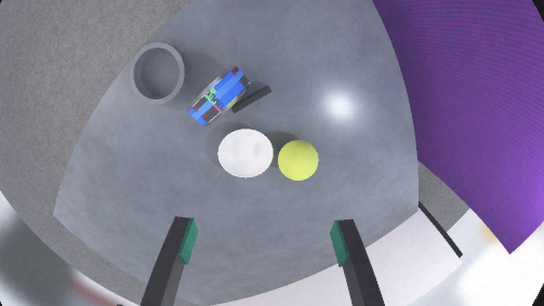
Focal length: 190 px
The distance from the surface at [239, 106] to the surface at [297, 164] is 11.9 cm.
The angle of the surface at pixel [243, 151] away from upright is 90°.
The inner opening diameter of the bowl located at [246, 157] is 8.6 cm.
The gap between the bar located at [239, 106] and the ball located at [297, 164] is 8.3 cm.
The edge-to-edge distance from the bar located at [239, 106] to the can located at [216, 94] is 1.2 cm.
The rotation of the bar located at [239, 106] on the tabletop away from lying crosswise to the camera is 28°.
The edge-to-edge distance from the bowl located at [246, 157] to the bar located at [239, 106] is 2.5 cm.
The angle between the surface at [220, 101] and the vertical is 81°.
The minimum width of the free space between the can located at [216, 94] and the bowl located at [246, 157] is 3.8 cm.
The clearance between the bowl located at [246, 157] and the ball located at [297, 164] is 0.9 cm.
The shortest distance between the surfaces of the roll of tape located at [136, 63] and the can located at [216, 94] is 2.6 cm.
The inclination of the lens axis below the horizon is 60°.
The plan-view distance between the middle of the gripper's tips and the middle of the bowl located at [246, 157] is 5.5 cm.
